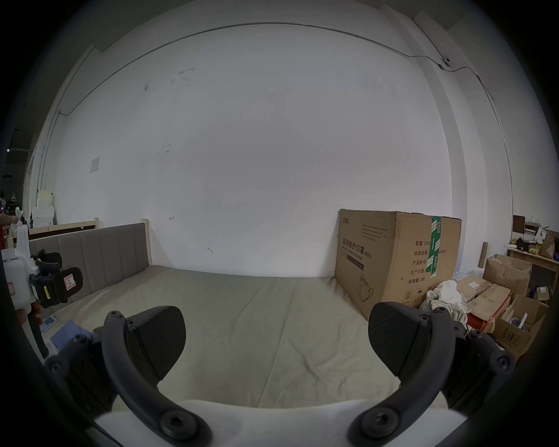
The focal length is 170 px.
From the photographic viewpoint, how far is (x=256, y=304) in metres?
0.760

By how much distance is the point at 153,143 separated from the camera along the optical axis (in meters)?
1.054

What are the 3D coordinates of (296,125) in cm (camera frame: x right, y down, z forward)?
(12.5, -72.1, 106.7)

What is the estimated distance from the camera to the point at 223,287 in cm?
92.1

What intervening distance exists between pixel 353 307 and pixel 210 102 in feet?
5.697

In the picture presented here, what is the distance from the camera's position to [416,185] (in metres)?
1.103

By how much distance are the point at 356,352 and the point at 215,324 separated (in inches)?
21.94

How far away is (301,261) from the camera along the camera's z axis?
1.157m

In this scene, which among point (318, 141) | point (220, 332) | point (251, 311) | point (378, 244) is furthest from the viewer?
point (318, 141)

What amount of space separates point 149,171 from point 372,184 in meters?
1.819

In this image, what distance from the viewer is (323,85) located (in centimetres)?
102.6

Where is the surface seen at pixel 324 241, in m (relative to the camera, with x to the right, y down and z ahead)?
(0.319, 0.124, 1.148)

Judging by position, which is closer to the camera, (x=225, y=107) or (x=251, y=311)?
(x=251, y=311)

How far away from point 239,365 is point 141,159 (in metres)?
1.648

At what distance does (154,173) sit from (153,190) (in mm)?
143

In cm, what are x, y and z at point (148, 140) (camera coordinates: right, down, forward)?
(-117.8, -74.5, 104.9)

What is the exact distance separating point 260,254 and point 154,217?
3.088 feet

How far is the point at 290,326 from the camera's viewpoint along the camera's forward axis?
59.7 cm

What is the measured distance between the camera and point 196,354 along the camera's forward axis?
0.386 metres

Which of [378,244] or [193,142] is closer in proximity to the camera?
[378,244]

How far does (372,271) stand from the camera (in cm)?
65.8

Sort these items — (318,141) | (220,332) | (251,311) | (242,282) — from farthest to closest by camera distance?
(318,141) → (242,282) → (251,311) → (220,332)

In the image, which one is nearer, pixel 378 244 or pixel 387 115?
pixel 378 244
